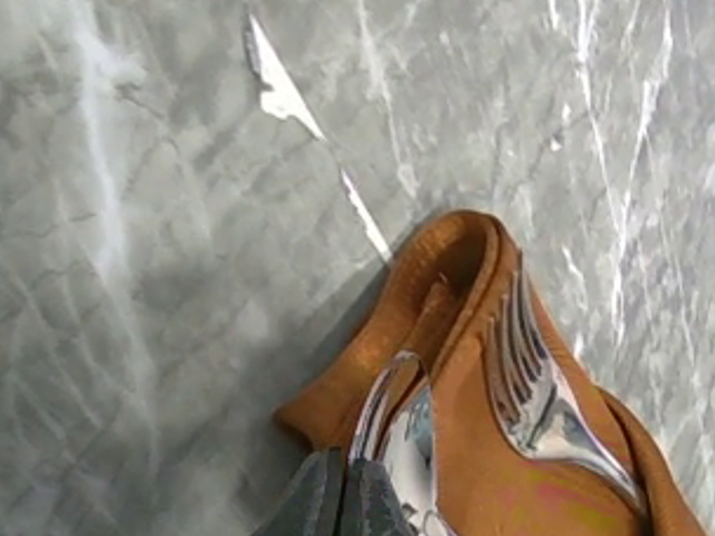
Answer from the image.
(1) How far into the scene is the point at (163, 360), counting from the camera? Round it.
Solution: Looks like 17 cm.
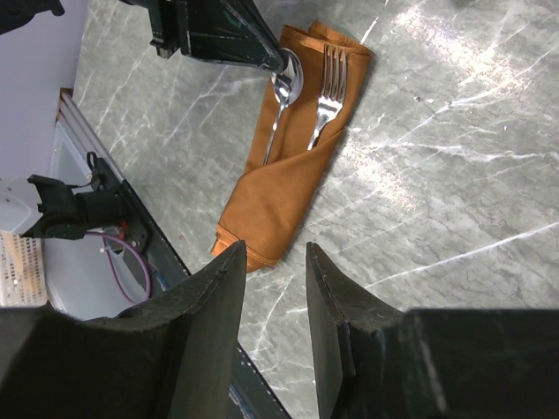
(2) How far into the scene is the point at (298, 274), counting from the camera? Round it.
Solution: Looks like 37 cm.
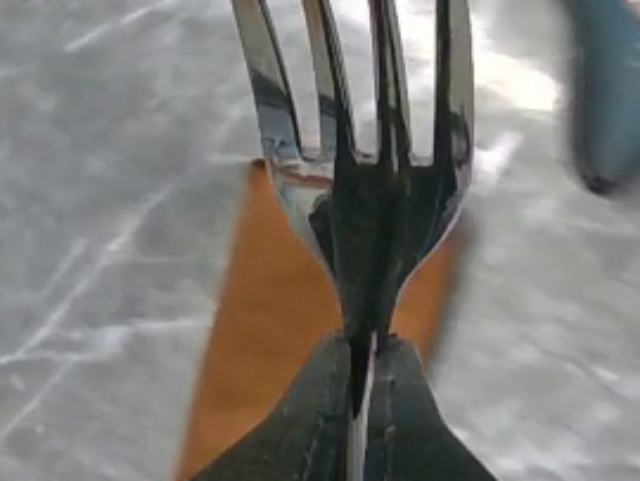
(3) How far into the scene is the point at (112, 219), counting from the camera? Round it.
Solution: Looks like 42 cm.
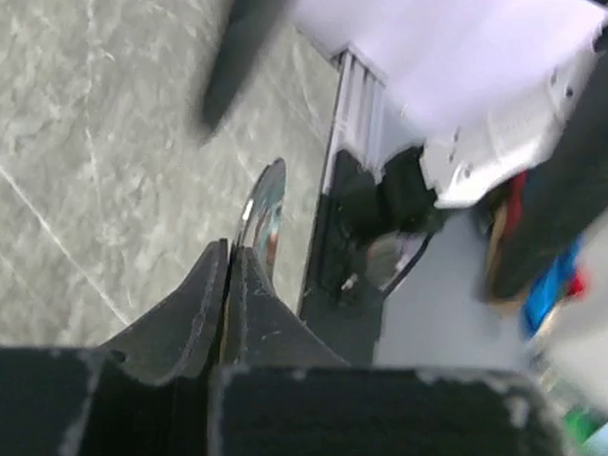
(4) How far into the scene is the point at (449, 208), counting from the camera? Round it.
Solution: Looks like 55 cm.
